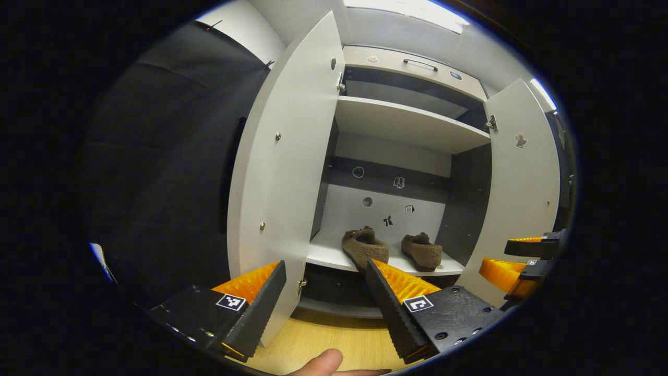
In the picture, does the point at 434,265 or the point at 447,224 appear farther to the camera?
the point at 447,224

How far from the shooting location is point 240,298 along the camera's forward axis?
66mm

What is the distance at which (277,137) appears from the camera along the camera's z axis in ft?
0.435

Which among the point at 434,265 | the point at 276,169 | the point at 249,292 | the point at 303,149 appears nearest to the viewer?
the point at 249,292

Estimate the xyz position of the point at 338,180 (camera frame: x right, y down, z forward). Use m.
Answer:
(0.020, -0.038, 0.565)

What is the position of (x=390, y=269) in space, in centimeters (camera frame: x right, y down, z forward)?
(4.7, 7.4, 11.7)

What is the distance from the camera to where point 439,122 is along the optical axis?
0.325 metres

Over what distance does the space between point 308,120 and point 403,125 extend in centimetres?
32.0

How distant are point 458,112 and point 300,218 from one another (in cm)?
63.3

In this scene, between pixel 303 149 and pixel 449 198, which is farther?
pixel 449 198

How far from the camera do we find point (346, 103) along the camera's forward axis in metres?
0.345

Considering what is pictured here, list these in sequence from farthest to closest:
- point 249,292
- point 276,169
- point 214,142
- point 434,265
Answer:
point 214,142
point 434,265
point 276,169
point 249,292

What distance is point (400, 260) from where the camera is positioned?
15.28 inches

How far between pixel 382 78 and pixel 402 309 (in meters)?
0.547

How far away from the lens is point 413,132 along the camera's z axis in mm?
430

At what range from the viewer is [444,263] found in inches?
14.52

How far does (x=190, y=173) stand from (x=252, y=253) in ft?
1.573

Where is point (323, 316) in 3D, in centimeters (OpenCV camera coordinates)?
(-3.3, 51.1, 43.3)

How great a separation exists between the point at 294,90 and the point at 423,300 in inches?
8.39

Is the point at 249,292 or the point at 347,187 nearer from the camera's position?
the point at 249,292

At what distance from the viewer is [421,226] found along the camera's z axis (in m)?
0.554

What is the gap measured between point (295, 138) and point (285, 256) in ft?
0.574

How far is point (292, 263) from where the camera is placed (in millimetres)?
246
